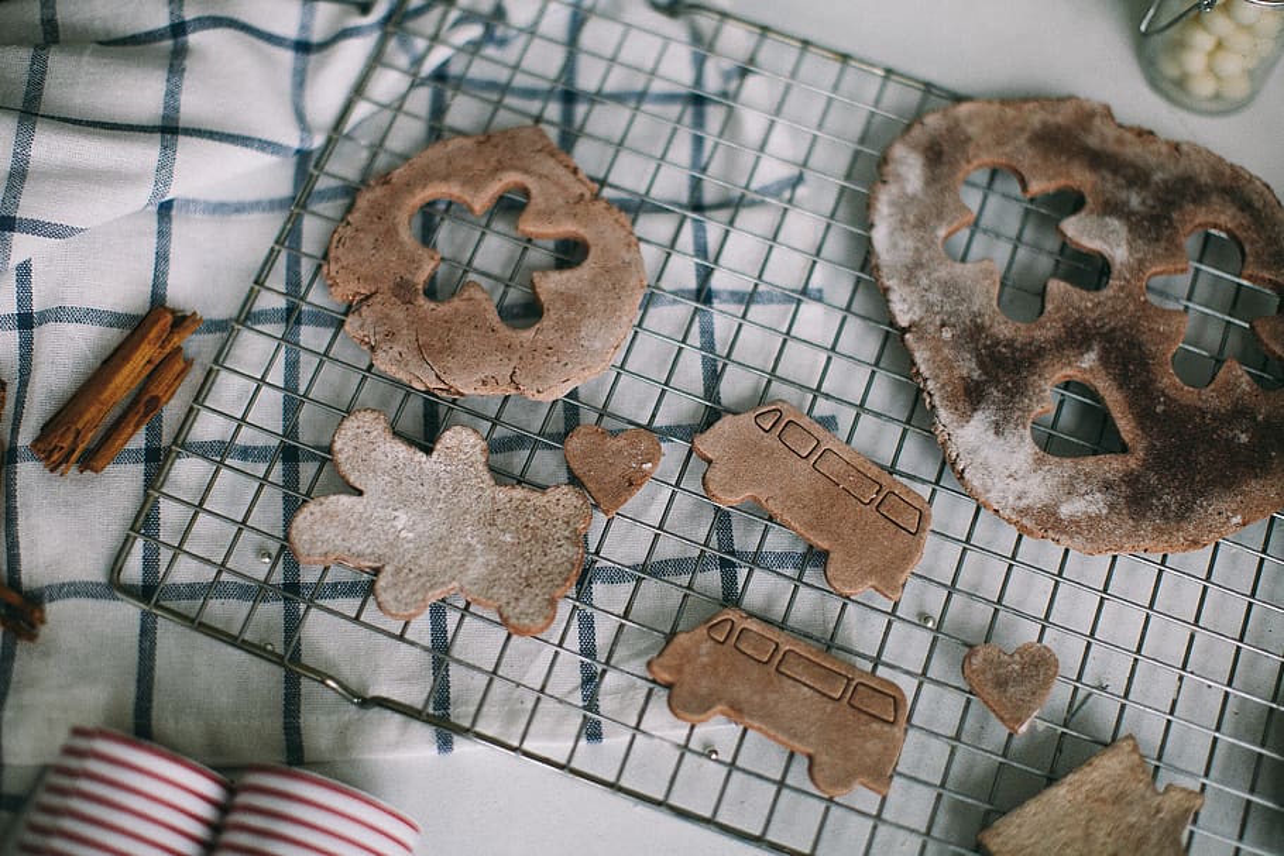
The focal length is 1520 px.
Query: is the heart-shaped cookie at (611, 463) thinner than 20 millimeters across
Return a boolean.
Result: false
Query: Would you mind estimating how wide the gingerbread cookie at (471, 315) is, in millimetres? Just the number.
Result: 120
Query: Say how far the gingerbread cookie at (471, 315) is from the heart-shaped cookie at (611, 463). (Unit: millimetres) Just the number.
Result: 78
Query: what length is the cinnamon stick at (110, 387)
(Unit: millimetres) Just the number.
Result: 74
Query: How broad is the cinnamon stick at (110, 387), in millimetres? Just the number.
Result: 15
Query: The gingerbread cookie at (471, 315) is how far from the camera, in millimetres? Just the number.
Result: 571
Query: From this vantage point, how far off is the heart-shaped cookie at (611, 463), in millimetres? Just the number.
Result: 558
